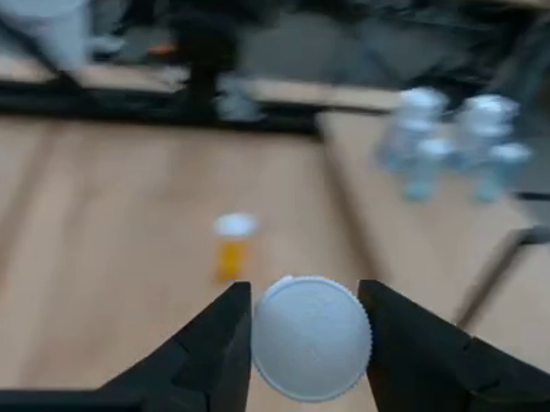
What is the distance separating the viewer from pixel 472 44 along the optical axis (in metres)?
3.467

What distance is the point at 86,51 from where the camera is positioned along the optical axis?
2.208 metres

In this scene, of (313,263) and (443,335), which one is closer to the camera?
(443,335)

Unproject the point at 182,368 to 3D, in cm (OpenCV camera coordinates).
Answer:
(-1.3, 2.3, 6.2)

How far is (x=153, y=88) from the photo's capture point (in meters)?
0.643

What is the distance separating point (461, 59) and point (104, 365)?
3.720m

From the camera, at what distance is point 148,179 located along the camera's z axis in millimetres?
502

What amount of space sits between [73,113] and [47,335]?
33.2 cm

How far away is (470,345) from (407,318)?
1.3cm

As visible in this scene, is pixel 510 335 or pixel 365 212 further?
pixel 365 212

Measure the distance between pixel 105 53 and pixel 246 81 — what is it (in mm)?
2411

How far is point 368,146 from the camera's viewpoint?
0.554 m

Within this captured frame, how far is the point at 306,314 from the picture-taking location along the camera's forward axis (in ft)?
0.294

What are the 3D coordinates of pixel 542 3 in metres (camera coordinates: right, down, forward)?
(1.450, -1.099, 2.487)

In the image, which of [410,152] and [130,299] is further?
[410,152]

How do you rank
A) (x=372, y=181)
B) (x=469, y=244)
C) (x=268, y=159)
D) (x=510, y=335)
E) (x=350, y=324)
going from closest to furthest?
(x=350, y=324) → (x=510, y=335) → (x=469, y=244) → (x=372, y=181) → (x=268, y=159)

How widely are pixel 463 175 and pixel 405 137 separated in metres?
0.104

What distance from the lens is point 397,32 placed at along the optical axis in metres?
3.804

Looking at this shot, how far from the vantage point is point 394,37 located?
3.753 m

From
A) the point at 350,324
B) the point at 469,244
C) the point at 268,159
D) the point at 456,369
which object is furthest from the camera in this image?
the point at 268,159

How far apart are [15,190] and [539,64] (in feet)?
11.146

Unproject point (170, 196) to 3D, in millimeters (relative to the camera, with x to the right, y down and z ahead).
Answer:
(-115, -10, 485)

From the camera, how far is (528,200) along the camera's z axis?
229.6 centimetres
